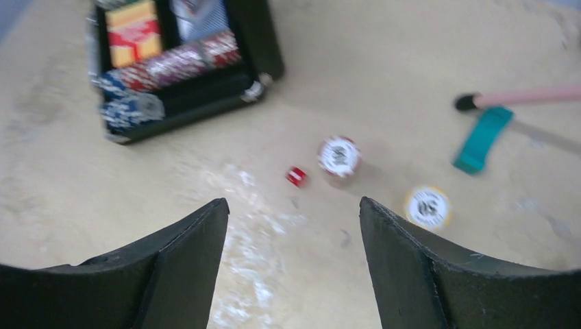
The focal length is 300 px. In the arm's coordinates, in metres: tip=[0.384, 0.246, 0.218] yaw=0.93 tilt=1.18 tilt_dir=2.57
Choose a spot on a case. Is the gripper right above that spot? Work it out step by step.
Case: at (212, 94)
Where the gripper would land: (324, 253)
Gap right in the picture ≈ -0.134 m
Gap up in the picture ≈ 0.196 m
Picture right, in the arm's axes = (cos(yaw), sin(yaw)) = (cos(0.93), sin(0.93)) = (0.598, 0.802)
Picture up, in the arm's axes = (-sin(yaw), cos(yaw)) = (-0.802, 0.598)
Move = gap right × picture right + gap up × picture up = -0.134 × (0.598, 0.802) + 0.196 × (-0.802, 0.598) = (-0.237, 0.010) m
New position = tip + move = (0.384, 0.246) + (-0.237, 0.010) = (0.147, 0.256) m
Distance to move = √((-0.237)² + 0.010²) = 0.237 m
Lined up (within 0.02 m)? 0.237 ≥ 0.02, so no
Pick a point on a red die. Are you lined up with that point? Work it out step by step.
Red die: at (297, 177)
Where the gripper would land: (324, 253)
Gap right in the picture ≈ -0.025 m
Gap up in the picture ≈ 0.081 m
Picture right, in the arm's axes = (cos(yaw), sin(yaw)) = (cos(0.93), sin(0.93)) = (0.598, 0.802)
Picture up, in the arm's axes = (-sin(yaw), cos(yaw)) = (-0.802, 0.598)
Move = gap right × picture right + gap up × picture up = -0.025 × (0.598, 0.802) + 0.081 × (-0.802, 0.598) = (-0.080, 0.028) m
New position = tip + move = (0.384, 0.246) + (-0.080, 0.028) = (0.304, 0.274) m
Distance to move = √((-0.080)² + 0.028²) = 0.085 m
Lined up (within 0.02 m)? 0.085 ≥ 0.02, so no
